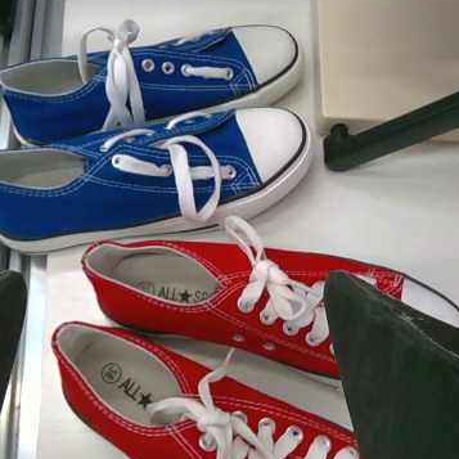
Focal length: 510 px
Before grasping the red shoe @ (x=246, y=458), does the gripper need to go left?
Nope
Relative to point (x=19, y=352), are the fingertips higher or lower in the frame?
Higher
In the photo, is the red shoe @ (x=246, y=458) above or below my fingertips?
Below
